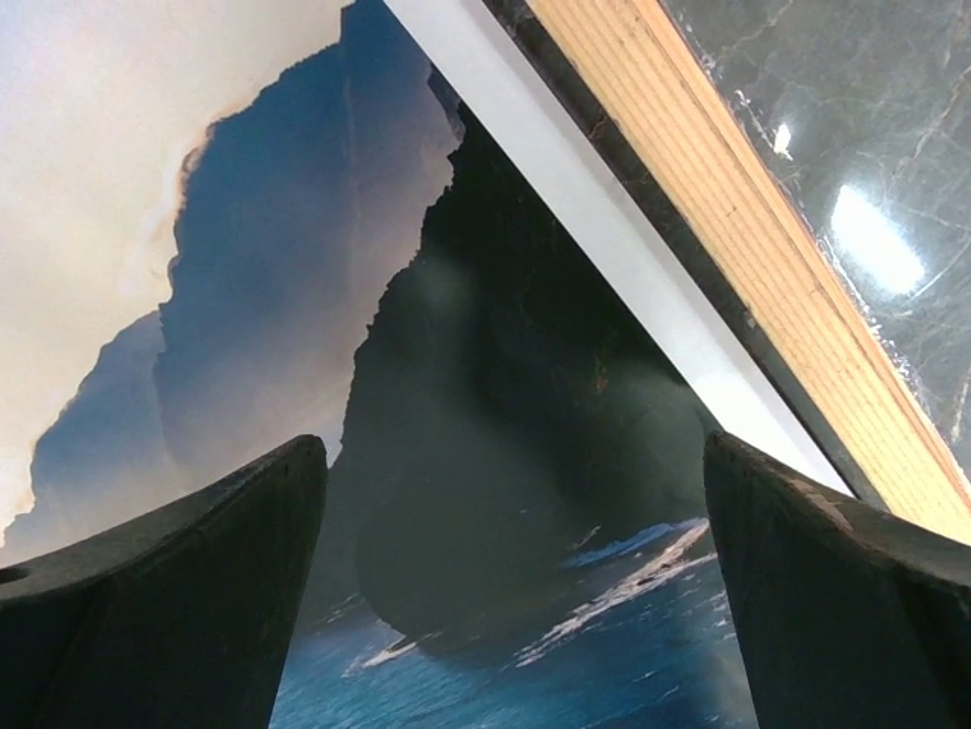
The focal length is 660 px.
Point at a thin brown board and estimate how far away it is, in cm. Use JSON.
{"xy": [619, 38], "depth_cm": 13.7}
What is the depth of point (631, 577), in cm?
20.0
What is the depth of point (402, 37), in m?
0.141
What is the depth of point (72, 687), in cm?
6.4
